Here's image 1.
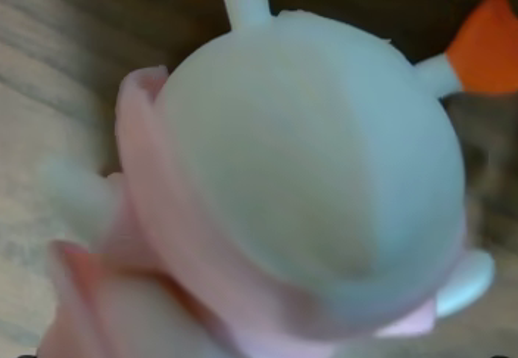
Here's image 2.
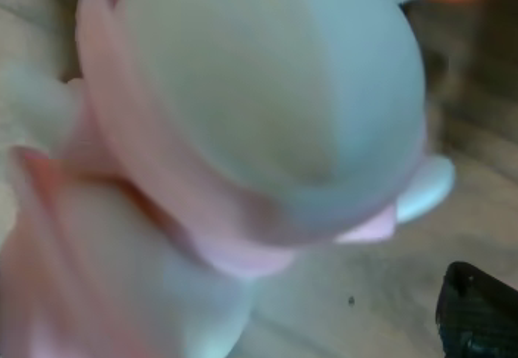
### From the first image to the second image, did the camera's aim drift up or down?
down

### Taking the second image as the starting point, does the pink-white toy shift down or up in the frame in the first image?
down

